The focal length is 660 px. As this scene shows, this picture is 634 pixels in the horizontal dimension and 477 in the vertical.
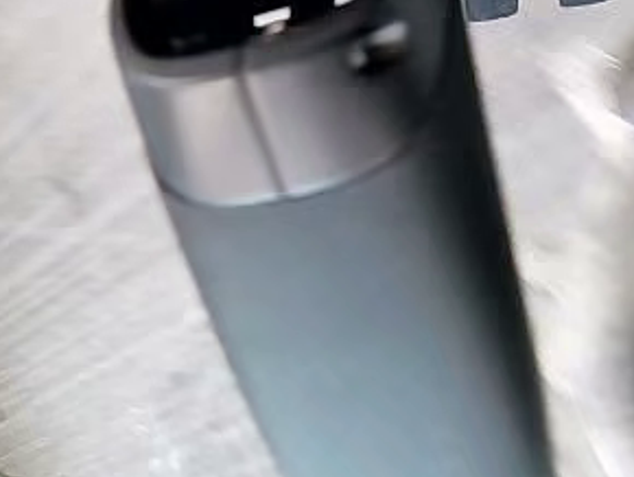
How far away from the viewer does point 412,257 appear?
0.052 m

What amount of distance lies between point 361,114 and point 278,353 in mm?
23

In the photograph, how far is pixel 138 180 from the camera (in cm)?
65.7

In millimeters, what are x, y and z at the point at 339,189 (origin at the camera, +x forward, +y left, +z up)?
(49, -2, 4)

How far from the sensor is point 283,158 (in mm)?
48

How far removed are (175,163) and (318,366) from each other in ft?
0.072

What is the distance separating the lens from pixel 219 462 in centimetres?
71.1

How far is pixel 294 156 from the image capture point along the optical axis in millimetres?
48

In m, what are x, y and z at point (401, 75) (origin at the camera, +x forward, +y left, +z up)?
(0.047, -0.006, 0.012)

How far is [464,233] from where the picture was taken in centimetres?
5.3

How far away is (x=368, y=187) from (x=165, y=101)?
16 mm

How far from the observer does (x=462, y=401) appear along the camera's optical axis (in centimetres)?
6.1

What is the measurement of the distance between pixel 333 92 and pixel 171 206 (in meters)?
0.017

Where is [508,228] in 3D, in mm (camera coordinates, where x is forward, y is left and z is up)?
(58, -17, 1)

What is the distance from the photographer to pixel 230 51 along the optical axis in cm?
4.7

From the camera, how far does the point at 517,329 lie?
6.1 cm

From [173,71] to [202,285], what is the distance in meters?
0.018
